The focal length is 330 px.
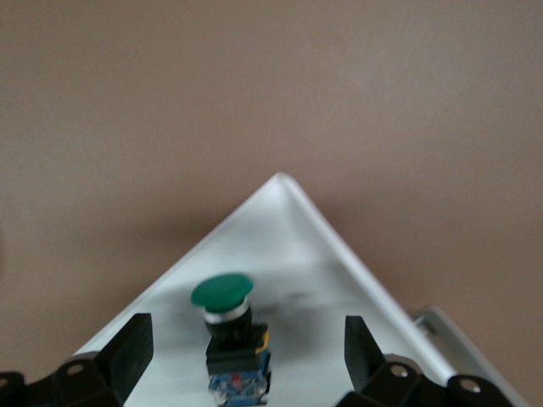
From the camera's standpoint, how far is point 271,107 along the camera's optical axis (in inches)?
10.94

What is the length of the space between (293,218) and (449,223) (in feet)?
0.434

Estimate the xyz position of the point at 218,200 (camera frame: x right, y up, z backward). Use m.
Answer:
(-0.049, 0.004, -0.294)

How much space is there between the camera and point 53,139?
300 mm

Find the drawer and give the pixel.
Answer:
(297, 254)

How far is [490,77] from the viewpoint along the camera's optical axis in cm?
25.8

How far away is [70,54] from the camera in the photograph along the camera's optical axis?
287 mm

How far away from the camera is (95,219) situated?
307 mm

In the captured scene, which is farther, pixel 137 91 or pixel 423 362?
pixel 137 91

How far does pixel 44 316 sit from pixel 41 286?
0.032 meters

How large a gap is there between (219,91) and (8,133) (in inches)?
8.03

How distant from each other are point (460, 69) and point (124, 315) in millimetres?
361

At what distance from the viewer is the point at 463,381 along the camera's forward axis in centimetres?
9.8

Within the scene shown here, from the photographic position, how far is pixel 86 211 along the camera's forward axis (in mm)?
307

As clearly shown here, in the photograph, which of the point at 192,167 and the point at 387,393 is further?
the point at 192,167

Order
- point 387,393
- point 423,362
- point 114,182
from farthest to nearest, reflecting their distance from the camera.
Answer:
point 114,182 → point 423,362 → point 387,393

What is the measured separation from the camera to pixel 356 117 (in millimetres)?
273

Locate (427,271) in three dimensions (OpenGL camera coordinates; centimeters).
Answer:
(13.4, -5.9, -28.6)
